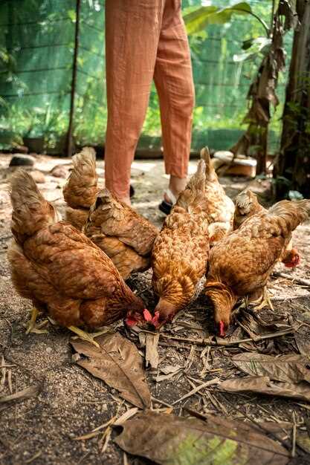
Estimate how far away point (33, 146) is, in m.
6.938
